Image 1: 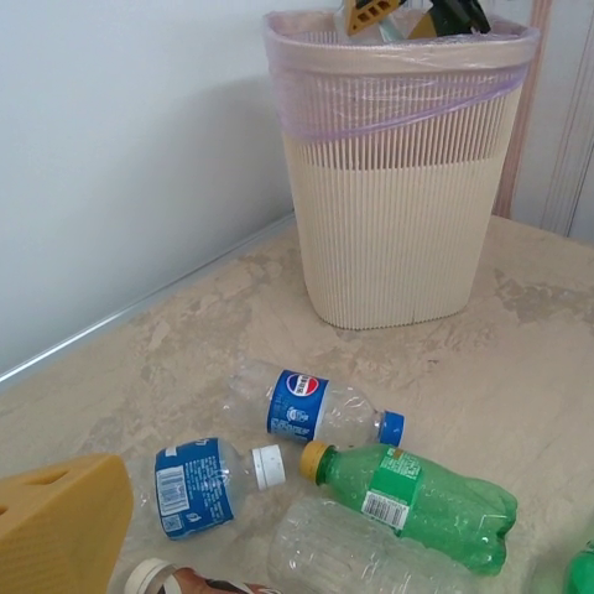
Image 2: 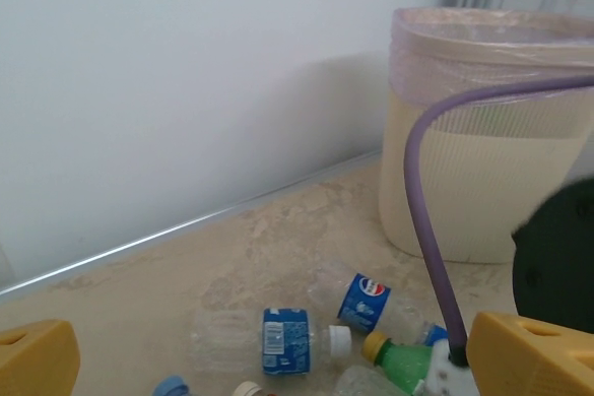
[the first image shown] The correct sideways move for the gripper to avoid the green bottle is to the left.
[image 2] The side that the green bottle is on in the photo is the right.
